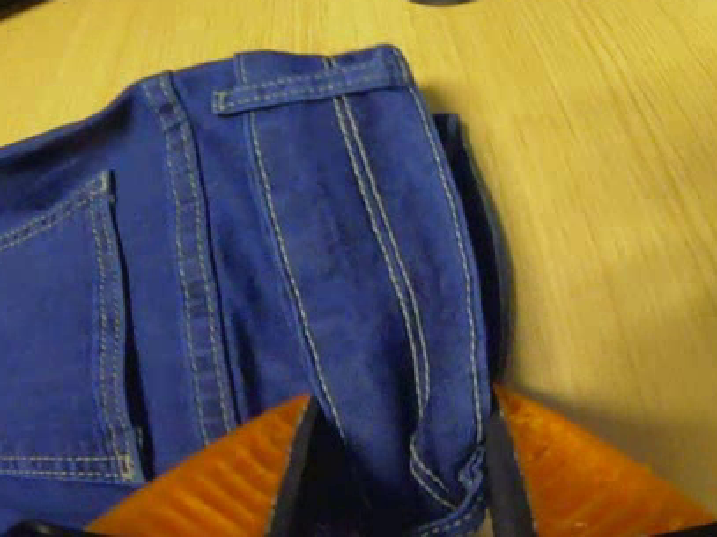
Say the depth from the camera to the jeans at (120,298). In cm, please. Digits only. 16.3
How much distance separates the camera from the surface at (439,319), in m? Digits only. 0.139
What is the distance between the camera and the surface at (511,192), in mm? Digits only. 169
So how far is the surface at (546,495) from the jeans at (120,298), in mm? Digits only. 132
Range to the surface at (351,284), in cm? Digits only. 14.3
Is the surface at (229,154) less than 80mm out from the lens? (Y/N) N
